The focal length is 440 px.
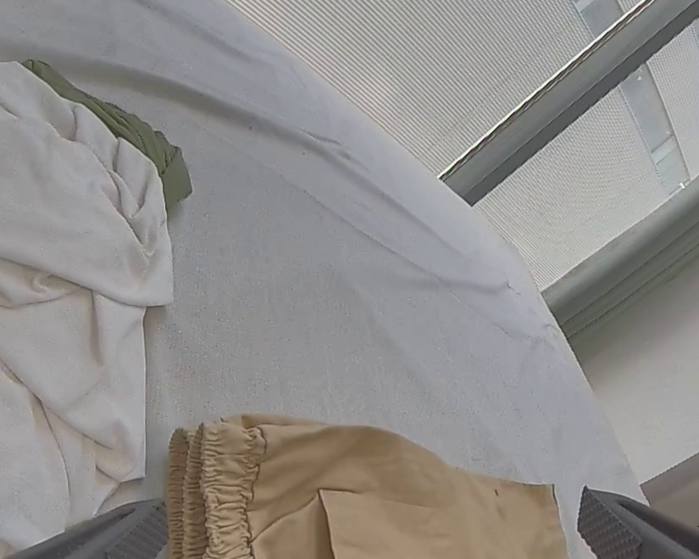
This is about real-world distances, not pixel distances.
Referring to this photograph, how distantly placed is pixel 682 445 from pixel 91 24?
7.473 ft

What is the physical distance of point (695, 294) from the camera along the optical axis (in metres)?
1.685

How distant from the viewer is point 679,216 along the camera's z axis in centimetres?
153.4

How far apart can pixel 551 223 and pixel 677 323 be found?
2.721 ft

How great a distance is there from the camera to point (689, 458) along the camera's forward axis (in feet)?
4.892

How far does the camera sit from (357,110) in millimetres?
1123

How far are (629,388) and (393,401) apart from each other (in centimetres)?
189.0

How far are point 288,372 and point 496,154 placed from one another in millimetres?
1313

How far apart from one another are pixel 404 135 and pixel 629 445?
1.651 meters

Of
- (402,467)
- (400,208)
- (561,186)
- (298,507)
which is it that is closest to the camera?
(298,507)

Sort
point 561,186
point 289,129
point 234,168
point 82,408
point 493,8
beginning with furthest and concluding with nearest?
1. point 561,186
2. point 493,8
3. point 289,129
4. point 234,168
5. point 82,408

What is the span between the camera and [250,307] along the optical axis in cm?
34.8

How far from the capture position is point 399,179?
3.109 feet

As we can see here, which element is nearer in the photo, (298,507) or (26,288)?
(26,288)

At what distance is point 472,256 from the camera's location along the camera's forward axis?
100.0 centimetres

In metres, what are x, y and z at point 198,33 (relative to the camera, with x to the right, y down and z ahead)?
(-0.243, -0.392, 0.628)

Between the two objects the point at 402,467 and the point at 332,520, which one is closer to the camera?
the point at 332,520

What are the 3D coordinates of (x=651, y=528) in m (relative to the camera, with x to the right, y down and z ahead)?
(0.056, 0.047, 0.064)

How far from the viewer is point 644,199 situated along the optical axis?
1590mm

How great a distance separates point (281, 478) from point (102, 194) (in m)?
0.190

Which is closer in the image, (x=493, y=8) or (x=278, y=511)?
(x=278, y=511)

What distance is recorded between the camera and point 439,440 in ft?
1.386

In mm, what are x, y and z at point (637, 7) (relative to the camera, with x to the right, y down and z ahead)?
(954, -916, 1149)
